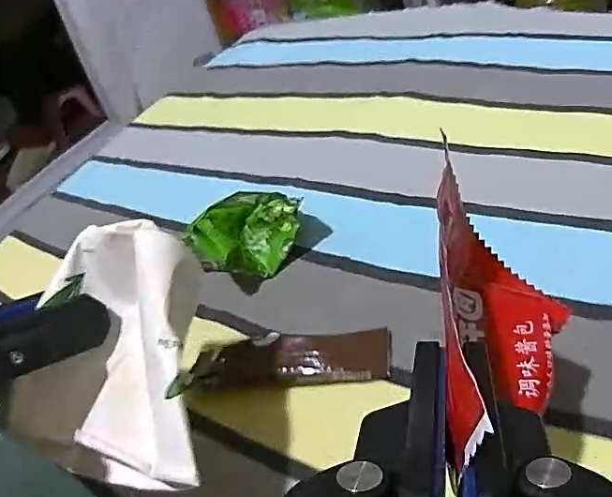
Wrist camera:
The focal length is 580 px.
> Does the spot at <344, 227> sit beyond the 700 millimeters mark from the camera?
no
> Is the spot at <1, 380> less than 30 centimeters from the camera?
yes
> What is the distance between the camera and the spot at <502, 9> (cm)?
44.4
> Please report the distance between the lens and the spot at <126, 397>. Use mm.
182
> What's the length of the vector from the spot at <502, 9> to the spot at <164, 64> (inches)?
49.0
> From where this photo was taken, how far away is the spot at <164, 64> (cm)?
151.2
